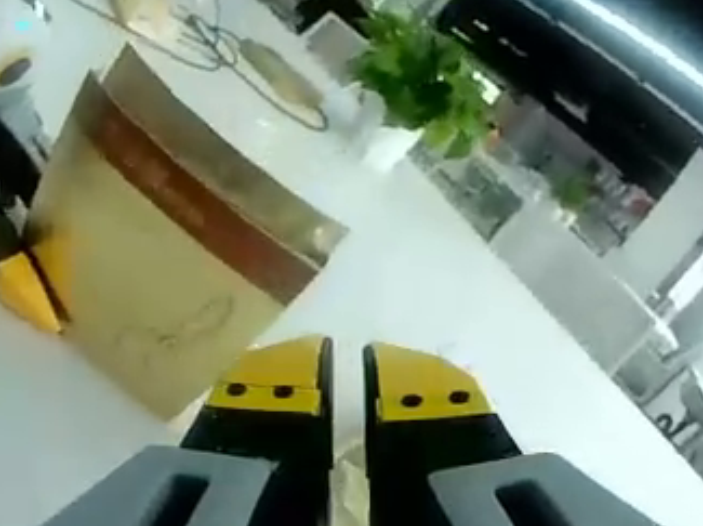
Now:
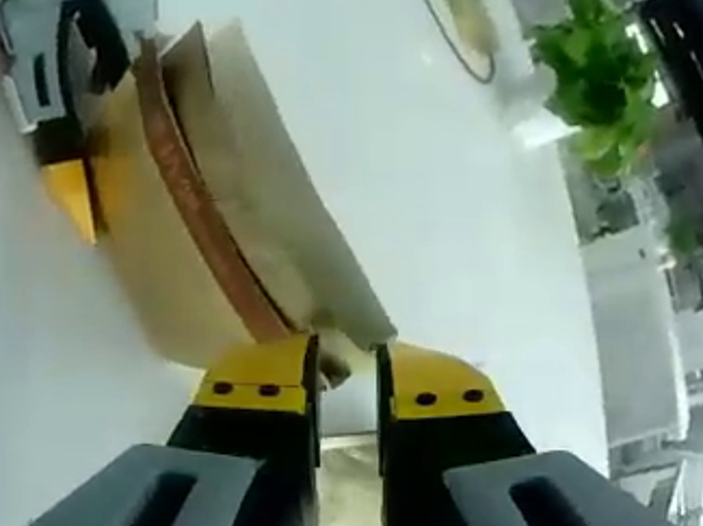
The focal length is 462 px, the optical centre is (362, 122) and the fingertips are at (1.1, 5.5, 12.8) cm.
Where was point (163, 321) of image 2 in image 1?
[149, 388]
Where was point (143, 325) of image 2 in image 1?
[129, 393]
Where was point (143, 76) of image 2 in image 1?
[90, 115]
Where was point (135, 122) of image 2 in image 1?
[89, 173]
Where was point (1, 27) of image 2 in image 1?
out of view
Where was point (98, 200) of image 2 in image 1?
[51, 287]
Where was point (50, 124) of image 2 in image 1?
out of view
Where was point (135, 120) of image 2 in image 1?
[88, 170]
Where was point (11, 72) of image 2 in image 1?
out of view
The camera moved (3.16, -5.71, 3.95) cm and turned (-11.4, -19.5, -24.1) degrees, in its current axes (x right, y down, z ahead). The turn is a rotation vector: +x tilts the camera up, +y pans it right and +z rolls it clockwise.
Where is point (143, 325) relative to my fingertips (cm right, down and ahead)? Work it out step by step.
In image 1: (129, 393)
Lens distortion: noticeable, but triangulation still works here
Without the rotation = (129, 393) rotated by (11.4, 19.5, 24.1) degrees = (254, 194)
Parallax in y = 194 - 325 = -131 px
Pixels from centre = 194 - 122 = 72 px
Depth = (focal length · move down - pixels from centre · move ahead) / parallax = (462 · (-5.71) - 72 · 3.95) / (-131) = (-2638.02 - 284.4) / (-131) = -2922.42 / (-131) = 22.3 cm
Right of the camera ≈ -12.5 cm
Down from the camera ≈ 11.6 cm
Offset = (right, down, depth) - fingertips = (-12.5, 11.6, 22.3) - (1.1, 5.5, 12.8) = (-13.6, 6.1, 9.5) cm
If I closed now, would that point be between the fingertips? no
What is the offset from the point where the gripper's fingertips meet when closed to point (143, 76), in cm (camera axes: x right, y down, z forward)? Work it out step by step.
In image 1: (90, 115)
Lens distortion: too large to triangulate
Estimated depth ≈ 14.6 cm
Right of the camera ≈ -7.6 cm
Down from the camera ≈ -1.6 cm
Offset = (right, down, depth) - fingertips = (-7.6, -1.6, 14.6) - (1.1, 5.5, 12.8) = (-8.7, -7.1, 1.8) cm
If I closed now, would that point be between the fingertips? no
